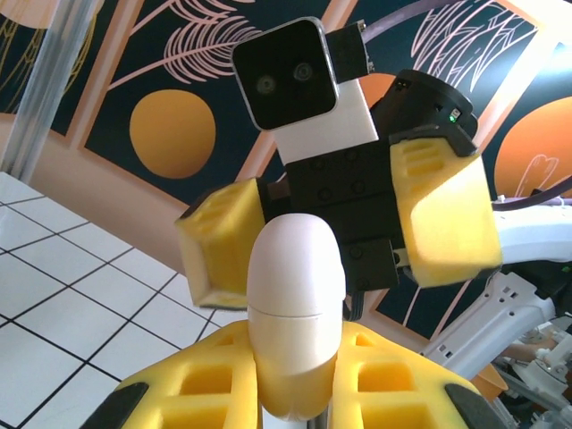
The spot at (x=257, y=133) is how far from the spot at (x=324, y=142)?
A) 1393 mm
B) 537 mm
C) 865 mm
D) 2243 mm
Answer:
B
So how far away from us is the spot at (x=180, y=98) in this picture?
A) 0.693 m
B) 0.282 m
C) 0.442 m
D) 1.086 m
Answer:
A
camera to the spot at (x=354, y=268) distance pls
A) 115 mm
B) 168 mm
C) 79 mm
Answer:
B
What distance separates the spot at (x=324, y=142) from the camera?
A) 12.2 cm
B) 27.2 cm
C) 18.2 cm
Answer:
C
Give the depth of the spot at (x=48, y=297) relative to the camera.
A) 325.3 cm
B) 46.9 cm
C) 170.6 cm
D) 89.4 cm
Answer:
B
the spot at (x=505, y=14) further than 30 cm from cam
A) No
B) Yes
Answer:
B
